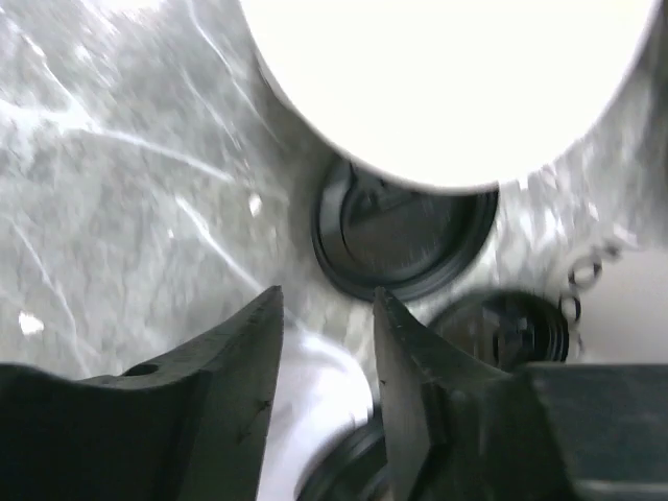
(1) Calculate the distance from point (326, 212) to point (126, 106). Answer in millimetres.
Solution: about 91 mm
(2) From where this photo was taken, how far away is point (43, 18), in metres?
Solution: about 0.145 m
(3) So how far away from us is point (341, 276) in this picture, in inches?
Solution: about 7.5 in
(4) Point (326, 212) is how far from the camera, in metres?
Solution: about 0.189 m
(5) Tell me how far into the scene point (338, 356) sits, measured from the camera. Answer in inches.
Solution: about 8.4 in
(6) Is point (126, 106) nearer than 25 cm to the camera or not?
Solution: yes
